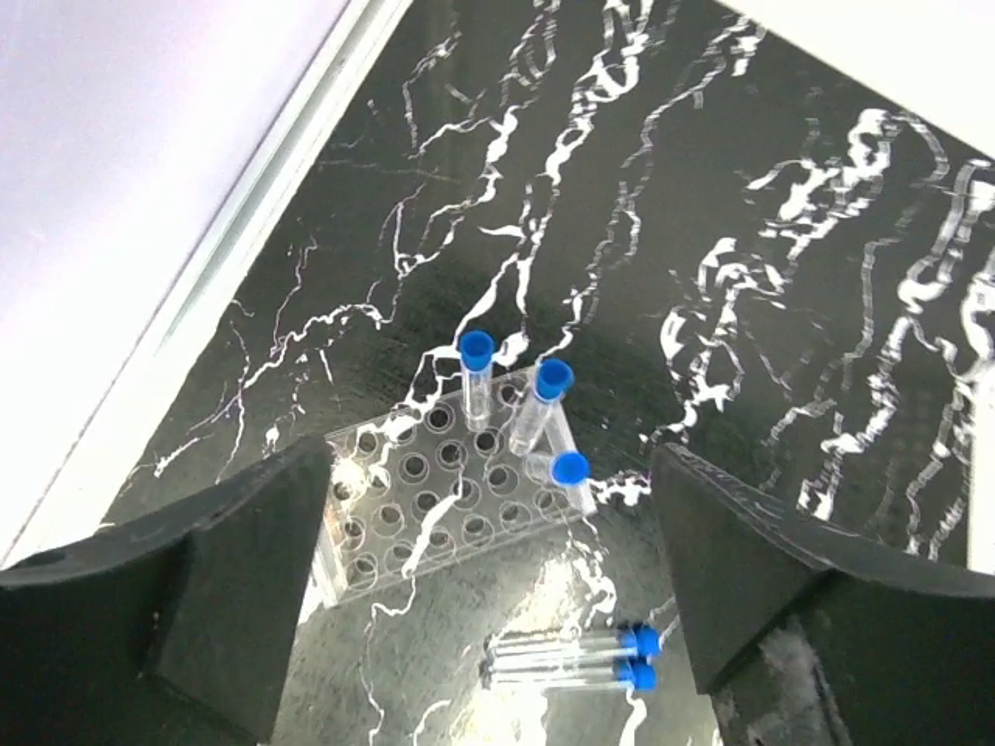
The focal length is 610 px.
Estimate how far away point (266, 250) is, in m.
0.317
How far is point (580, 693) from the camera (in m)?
0.311
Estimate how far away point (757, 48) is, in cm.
35.3
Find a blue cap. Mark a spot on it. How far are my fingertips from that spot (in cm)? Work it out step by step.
Where the fingertips would meet: at (491, 457), depth ≈ 14.9 cm
Blue cap: at (474, 342), depth ≈ 23.5 cm
Ahead = object depth − fingertip depth = 23.5 − 14.9 = 8.6 cm
Right of the fingertips ≈ -0.8 cm
Down from the fingertips ≈ -3.3 cm
Total distance = √(ahead² + right² + down²) = √(8.6² + (-0.8)² + (-3.3)²) = 9.2 cm
